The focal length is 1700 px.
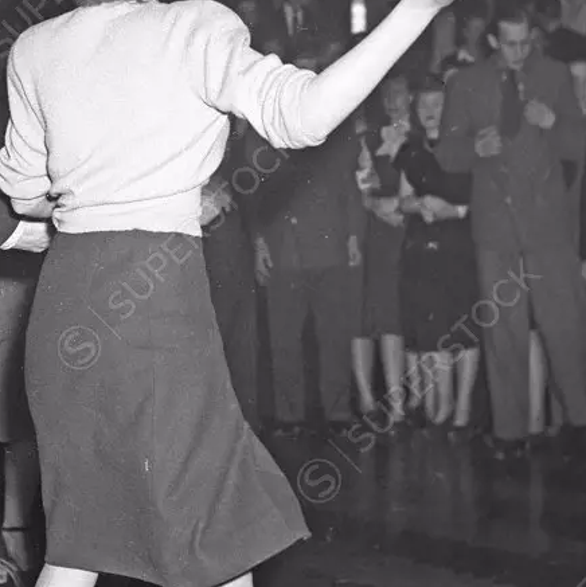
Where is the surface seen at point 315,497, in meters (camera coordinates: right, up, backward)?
(0.08, -0.77, -6.44)

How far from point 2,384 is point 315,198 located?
3582mm

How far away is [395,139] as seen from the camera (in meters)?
7.97

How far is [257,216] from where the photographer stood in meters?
8.11

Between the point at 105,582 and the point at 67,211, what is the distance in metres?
2.45

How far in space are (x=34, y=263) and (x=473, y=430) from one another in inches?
143

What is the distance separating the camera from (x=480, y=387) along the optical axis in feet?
25.9

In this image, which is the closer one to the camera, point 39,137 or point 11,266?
point 39,137

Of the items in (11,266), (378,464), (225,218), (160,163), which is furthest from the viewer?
(378,464)

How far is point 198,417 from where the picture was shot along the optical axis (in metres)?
2.92

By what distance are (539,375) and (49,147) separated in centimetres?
490

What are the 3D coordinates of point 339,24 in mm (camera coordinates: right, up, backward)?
(283, 1643, -10394)

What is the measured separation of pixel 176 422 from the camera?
2.90m

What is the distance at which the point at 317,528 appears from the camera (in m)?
5.90

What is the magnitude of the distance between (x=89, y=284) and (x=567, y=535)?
3.17m

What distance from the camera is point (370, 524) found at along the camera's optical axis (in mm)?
5946

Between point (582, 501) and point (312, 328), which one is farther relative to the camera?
point (312, 328)

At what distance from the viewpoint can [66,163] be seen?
2922mm

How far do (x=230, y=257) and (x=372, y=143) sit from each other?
2.01m

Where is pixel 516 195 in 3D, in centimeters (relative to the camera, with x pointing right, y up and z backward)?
(96, 42, -735)

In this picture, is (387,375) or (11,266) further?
(387,375)

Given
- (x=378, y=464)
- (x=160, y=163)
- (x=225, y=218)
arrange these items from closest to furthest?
(x=160, y=163) < (x=225, y=218) < (x=378, y=464)

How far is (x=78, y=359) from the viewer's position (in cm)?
290
